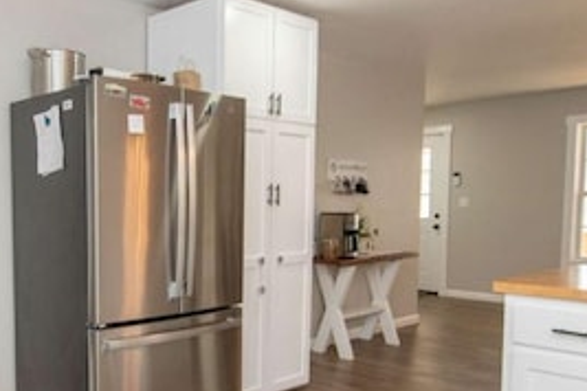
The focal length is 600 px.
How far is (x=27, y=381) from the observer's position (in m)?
2.95

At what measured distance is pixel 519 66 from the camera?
6157mm

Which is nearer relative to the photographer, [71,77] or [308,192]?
[71,77]

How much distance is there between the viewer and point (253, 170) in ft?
11.8

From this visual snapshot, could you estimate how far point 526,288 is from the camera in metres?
2.47

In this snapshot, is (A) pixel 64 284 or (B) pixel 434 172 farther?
(B) pixel 434 172

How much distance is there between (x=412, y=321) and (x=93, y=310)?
4.35m

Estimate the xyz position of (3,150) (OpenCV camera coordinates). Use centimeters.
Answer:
(-155, -24, 303)

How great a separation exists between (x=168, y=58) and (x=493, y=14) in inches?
87.1

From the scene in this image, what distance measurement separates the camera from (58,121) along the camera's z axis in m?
2.70

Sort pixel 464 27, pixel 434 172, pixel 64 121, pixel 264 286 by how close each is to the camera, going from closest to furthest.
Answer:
pixel 64 121
pixel 264 286
pixel 464 27
pixel 434 172

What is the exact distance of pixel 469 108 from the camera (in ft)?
26.9

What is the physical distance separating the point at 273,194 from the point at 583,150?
5.02 m

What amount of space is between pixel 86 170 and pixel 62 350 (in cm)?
89

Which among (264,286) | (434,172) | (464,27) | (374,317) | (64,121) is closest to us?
(64,121)

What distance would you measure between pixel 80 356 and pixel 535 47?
4.43 metres

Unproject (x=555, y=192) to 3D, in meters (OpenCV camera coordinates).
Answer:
(2.90, 0.00, 7.53)

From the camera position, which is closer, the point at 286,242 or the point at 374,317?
the point at 286,242

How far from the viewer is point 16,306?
3.03 metres

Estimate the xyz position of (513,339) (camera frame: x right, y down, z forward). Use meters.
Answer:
(0.84, 0.58, 2.52)

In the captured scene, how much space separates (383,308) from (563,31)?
251 cm

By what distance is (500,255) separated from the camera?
7879 millimetres

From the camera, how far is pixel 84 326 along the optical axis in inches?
101
